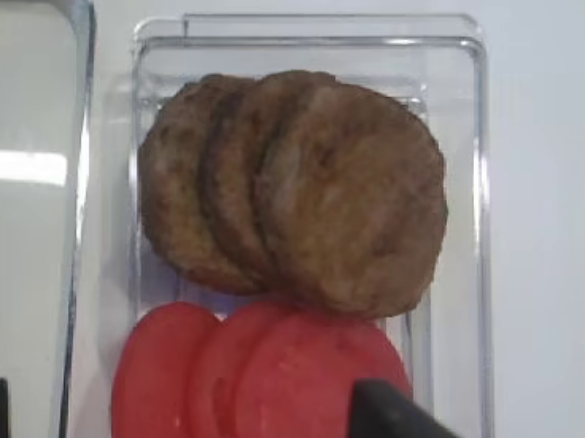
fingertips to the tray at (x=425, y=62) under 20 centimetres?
No
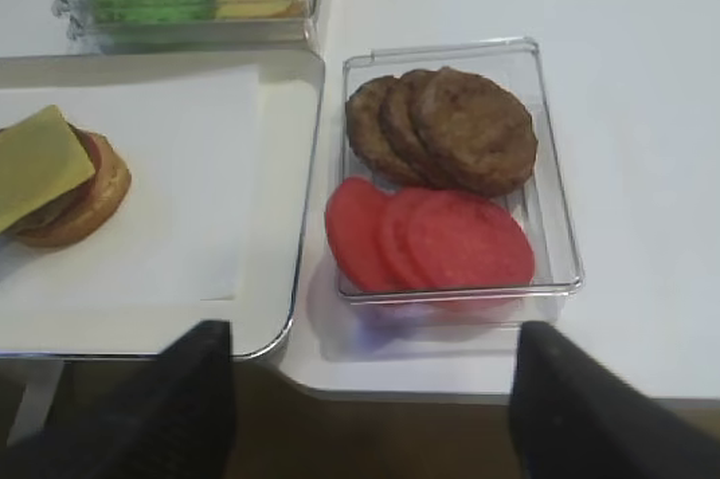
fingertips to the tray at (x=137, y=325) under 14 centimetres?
No
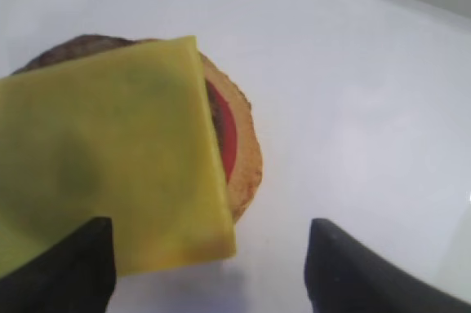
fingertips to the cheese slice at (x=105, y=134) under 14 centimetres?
Yes
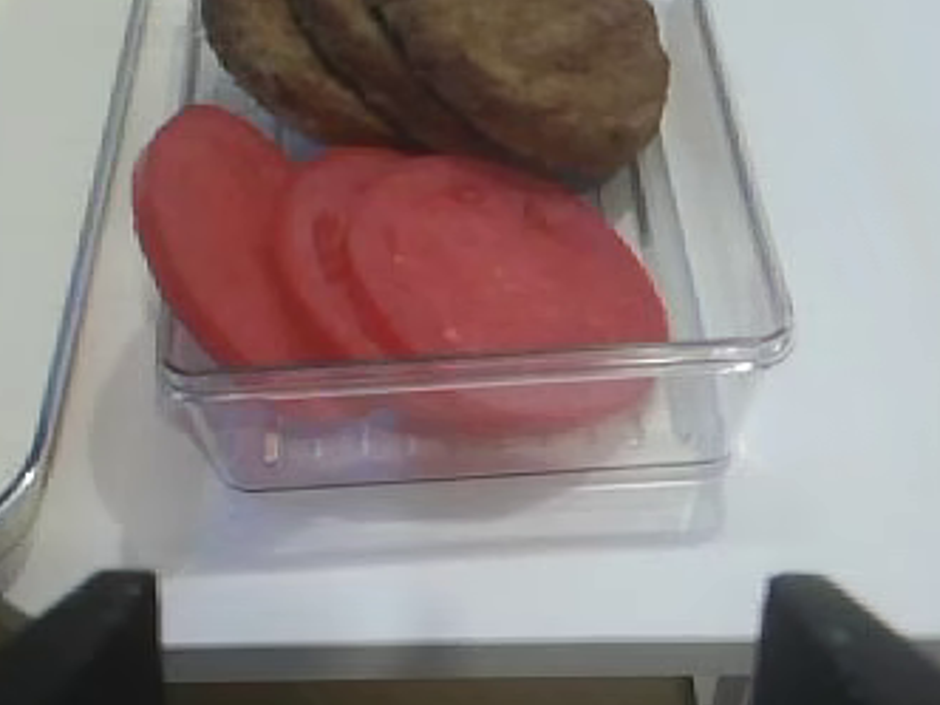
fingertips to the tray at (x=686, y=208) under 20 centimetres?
No
